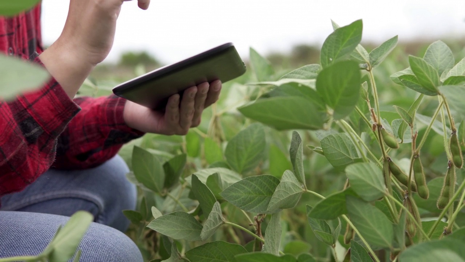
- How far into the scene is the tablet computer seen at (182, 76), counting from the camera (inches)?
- 33.5 in
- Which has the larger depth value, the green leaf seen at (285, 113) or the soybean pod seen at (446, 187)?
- the soybean pod
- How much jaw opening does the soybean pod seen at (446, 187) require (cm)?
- 1.0 cm
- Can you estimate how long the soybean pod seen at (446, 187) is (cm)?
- 5.5 cm
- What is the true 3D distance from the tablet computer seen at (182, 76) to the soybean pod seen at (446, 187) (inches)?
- 14.3 in
